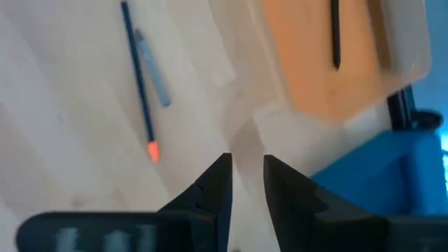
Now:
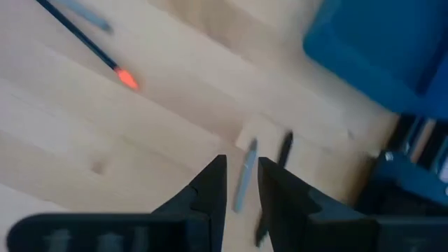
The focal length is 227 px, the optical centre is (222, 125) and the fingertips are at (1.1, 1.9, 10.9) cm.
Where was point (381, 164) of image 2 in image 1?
out of view
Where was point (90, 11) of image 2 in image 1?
[165, 89]
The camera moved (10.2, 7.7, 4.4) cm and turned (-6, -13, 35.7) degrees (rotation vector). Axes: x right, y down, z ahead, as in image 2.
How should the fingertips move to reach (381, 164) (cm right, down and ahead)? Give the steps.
Match in image 1: out of view, so can't triangulate
Estimated depth ≈ 28.4 cm
Right of the camera ≈ 20.2 cm
Down from the camera ≈ 4.8 cm
From the fingertips = (right, down, depth) − fingertips = (20.2, 4.8, 28.4) − (1.1, 1.9, 10.9) = (19.1, 2.9, 17.5) cm
Is that point where the fingertips would close? no
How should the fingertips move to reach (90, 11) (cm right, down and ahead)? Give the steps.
Match in image 1: (165, 89)
Lens distortion: small
Without the rotation = (165, 89) rotated by (6, 13, -35.7) degrees = (197, 92)
Disparity in x = 197 − 90 = 107 px
Pixels from centre = 197 − 222 = -25 px
Depth = (focal length × move right − pixels from centre × move ahead) / disparity = (227 × 10.2 − (-25) × 4.4) / 107 = (2315.4 − (-110)) / 107 = 2425.4 / 107 = 22.7 cm
Right of the camera ≈ -13.4 cm
Down from the camera ≈ -11.6 cm
From the fingertips = (right, down, depth) − fingertips = (-13.4, -11.6, 22.7) − (1.1, 1.9, 10.9) = (-14.5, -13.5, 11.8) cm
Is that point where the fingertips would close? no
